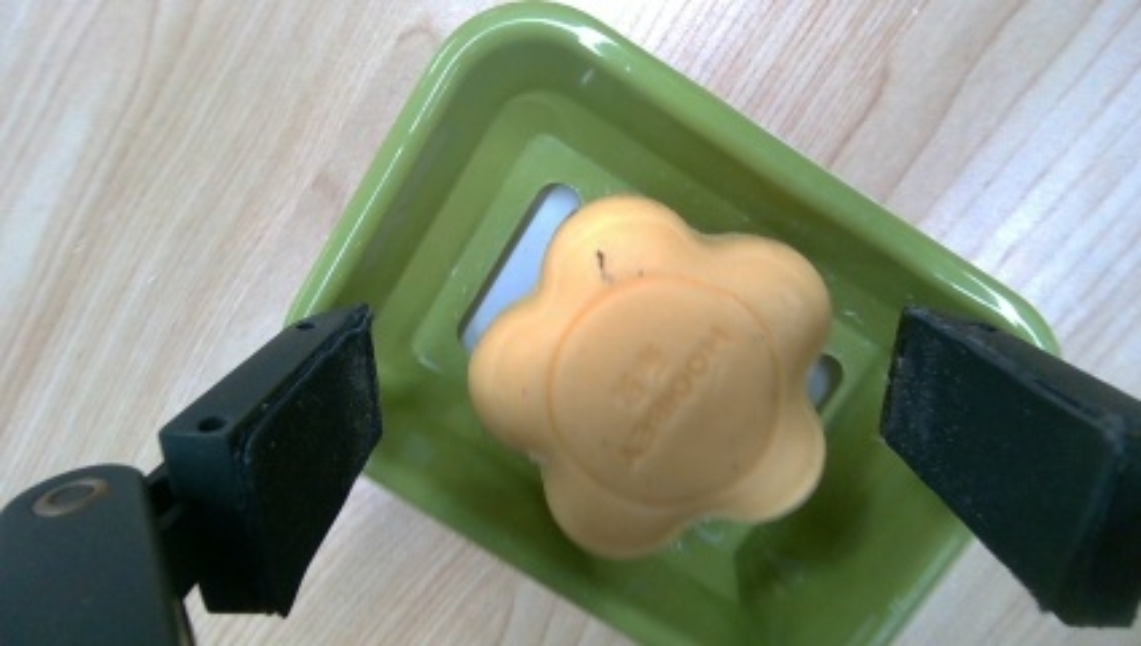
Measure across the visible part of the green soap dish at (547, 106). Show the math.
True size ≈ 13.0 cm
Edges: (367, 176), (961, 547)
Apparent size = √((961 − 367)² + (547 − 176)²) = 700 px
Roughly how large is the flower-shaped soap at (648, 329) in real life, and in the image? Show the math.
True size ≈ 6.0 cm
Edges: (640, 551), (654, 202)
Apparent size = √((654 − 640)² + (551 − 202)²) = 349 px
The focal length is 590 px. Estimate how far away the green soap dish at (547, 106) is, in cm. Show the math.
Depth = focal length × true size ÷ apparent size = 590 × 13.0 ÷ 700 = 11.0 cm
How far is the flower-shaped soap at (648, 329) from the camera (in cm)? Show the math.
Depth = focal length × true size ÷ apparent size = 590 × 6.0 ÷ 349 = 10.1 cm
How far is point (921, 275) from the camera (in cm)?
10.3
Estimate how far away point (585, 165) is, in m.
0.126
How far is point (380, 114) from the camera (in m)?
0.137
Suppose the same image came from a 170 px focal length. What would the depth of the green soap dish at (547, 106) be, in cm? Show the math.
Depth = focal length × true size ÷ apparent size = 170 × 13.0 ÷ 700 = 3.2 cm
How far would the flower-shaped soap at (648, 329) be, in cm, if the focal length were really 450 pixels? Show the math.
Depth = focal length × true size ÷ apparent size = 450 × 6.0 ÷ 349 = 7.7 cm
